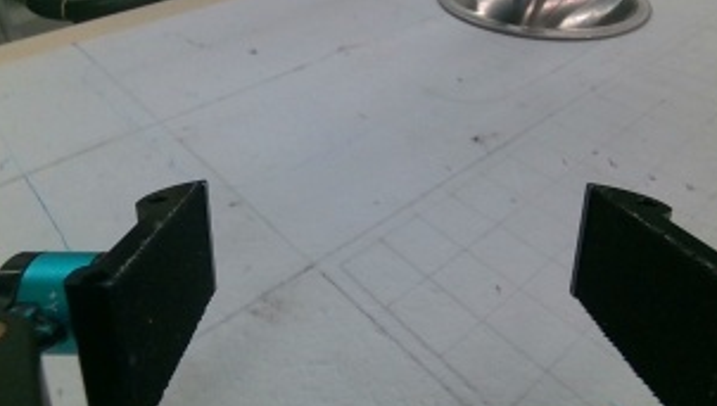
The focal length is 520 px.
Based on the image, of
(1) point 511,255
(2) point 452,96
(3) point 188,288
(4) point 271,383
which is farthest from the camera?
(2) point 452,96

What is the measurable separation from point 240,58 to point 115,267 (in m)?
0.262

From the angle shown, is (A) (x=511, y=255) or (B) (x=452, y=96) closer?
(A) (x=511, y=255)

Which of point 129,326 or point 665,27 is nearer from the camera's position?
point 129,326

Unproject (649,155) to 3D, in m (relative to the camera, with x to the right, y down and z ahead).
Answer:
(0.130, -0.021, 0.233)

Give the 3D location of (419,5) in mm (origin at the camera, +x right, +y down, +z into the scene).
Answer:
(44, -143, 371)

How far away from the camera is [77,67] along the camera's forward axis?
11.88 inches

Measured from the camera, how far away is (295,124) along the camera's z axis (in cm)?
25.3

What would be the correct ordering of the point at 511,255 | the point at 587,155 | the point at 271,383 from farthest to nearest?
the point at 587,155 > the point at 511,255 > the point at 271,383

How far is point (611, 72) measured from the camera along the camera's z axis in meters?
0.292

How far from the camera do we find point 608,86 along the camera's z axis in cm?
28.0

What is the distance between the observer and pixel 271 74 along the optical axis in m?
0.292

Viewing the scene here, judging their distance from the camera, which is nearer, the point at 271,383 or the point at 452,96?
the point at 271,383

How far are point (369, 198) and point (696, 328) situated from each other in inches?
5.73

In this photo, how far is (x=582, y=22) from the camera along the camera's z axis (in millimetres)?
335

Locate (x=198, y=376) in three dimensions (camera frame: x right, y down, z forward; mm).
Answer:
(-47, 51, 151)

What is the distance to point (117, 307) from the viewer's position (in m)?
0.066

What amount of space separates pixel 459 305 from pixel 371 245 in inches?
1.54

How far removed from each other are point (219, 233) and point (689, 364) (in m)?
0.157

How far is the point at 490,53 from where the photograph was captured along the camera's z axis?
311 millimetres

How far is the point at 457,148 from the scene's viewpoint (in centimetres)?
23.8

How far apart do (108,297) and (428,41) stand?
294 millimetres

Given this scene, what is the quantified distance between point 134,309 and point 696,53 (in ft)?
1.152
